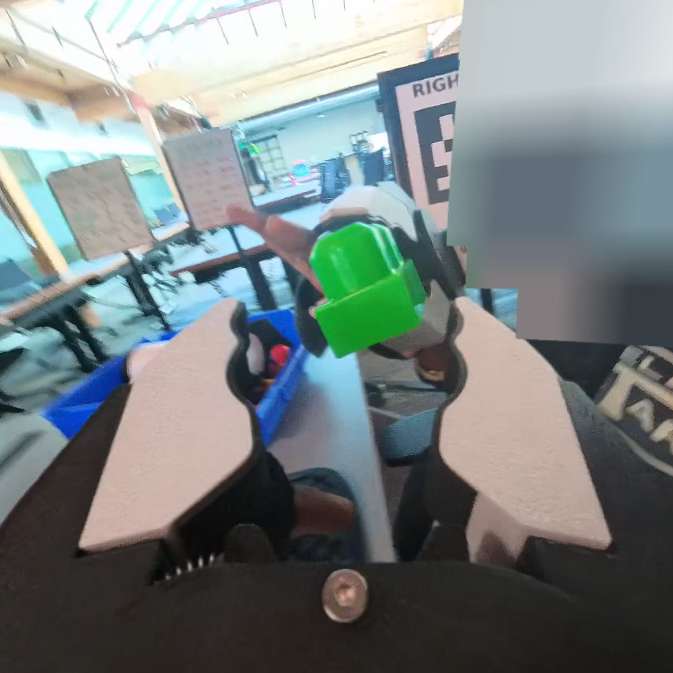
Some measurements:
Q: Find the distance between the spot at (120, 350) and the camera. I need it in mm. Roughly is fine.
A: 3585 millimetres.
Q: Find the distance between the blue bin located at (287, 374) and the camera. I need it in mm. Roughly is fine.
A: 521 millimetres.
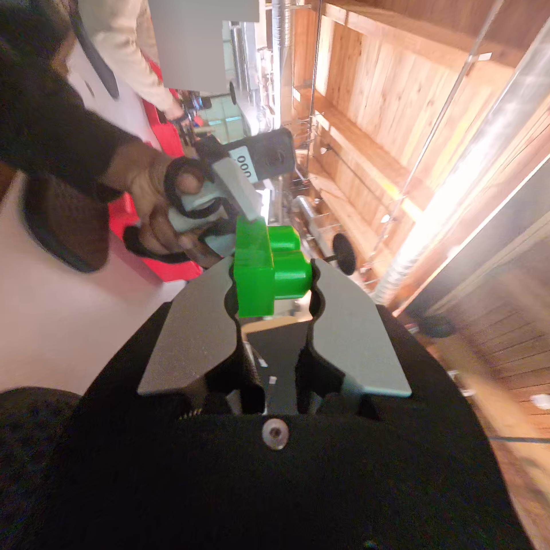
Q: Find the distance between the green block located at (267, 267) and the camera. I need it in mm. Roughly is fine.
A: 105 millimetres.
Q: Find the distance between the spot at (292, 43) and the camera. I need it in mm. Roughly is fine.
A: 3776 millimetres.
